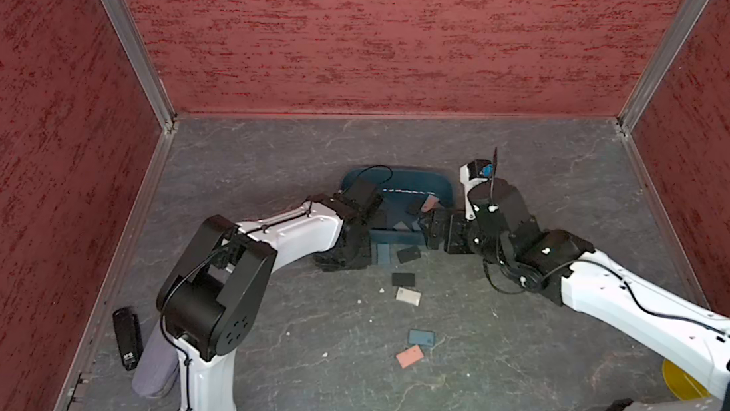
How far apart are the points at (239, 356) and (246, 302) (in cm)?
42.0
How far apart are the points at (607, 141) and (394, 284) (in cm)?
66.2
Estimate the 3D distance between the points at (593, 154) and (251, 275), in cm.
93.9
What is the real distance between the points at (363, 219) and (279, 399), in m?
0.34
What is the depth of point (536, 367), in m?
0.85
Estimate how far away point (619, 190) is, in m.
1.10
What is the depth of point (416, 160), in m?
1.15
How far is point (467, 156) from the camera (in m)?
1.16
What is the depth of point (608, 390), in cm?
83.0
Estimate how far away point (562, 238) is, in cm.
60.5
